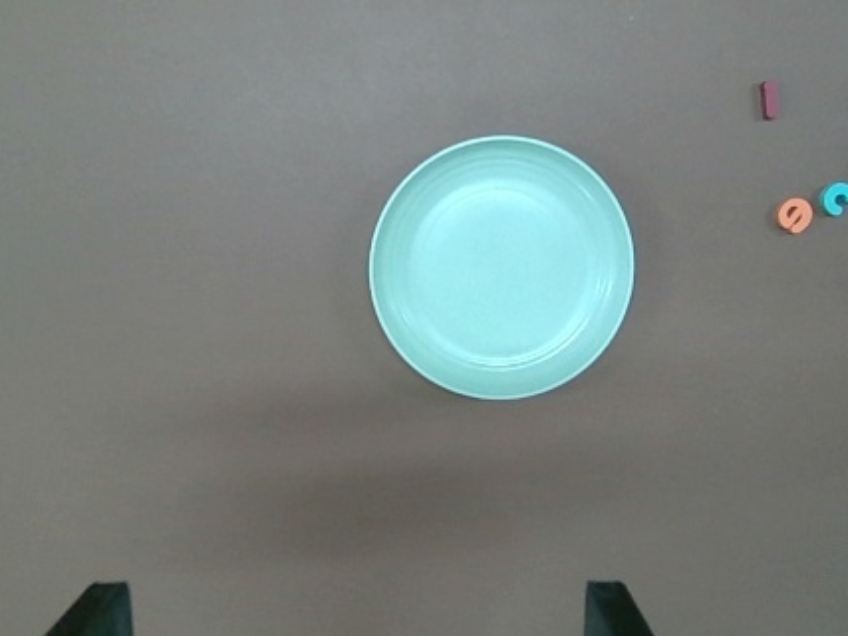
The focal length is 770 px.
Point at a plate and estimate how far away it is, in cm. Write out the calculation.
Position in the image: (503, 243)
Opposite edges: (370, 267), (632, 267)
Size in the image = 632 - 370 = 262 px
Actual size: about 19.6 cm
Distance from the camera = focal length * actual size / size in the image = 770 * 19.6 / 262 = 57.6 cm
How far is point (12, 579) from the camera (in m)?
0.63
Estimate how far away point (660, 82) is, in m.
0.58
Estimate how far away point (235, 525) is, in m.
0.63
